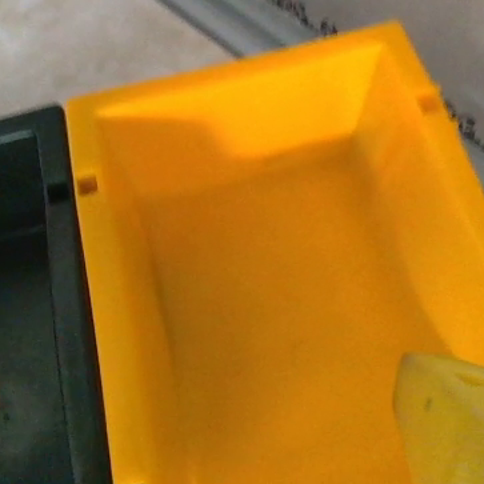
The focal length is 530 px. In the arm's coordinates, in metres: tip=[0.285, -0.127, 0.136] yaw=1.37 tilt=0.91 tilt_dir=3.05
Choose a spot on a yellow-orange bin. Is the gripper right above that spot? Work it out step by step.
Yellow-orange bin: pixel (232, 123)
Going straight down, the gripper lands at: (240, 407)
Offset right in the picture ≈ 0.005 m
Offset up in the picture ≈ 0.097 m
Picture right, in the arm's axes = (cos(yaw), sin(yaw)) = (cos(1.37), sin(1.37)) = (0.199, 0.980)
Picture up, in the arm's axes = (-sin(yaw), cos(yaw)) = (-0.980, 0.199)
Move = offset right × picture right + offset up × picture up = 0.005 × (0.199, 0.980) + 0.097 × (-0.980, 0.199) = (-0.094, 0.024) m
Target = tip + move = (0.285, -0.127) + (-0.094, 0.024) = (0.191, -0.103) m
Distance to move = √((-0.094)² + 0.024²) = 0.097 m
Lined up (within 0.02 m)? 0.097 ≥ 0.02, so no
